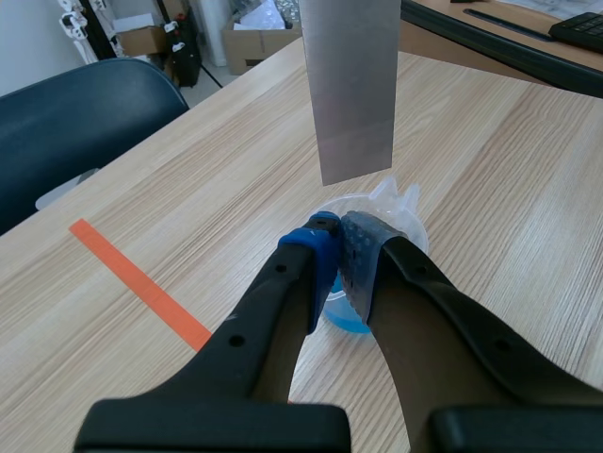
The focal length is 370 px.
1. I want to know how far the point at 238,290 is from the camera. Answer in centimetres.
35.6 cm.
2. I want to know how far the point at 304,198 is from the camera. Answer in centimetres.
42.4 cm.
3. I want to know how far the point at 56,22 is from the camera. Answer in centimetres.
150.0 cm.
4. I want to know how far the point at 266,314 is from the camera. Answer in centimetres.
6.4 cm.
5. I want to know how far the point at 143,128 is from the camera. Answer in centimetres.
59.1 cm.
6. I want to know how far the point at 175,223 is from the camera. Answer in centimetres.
42.1 cm.
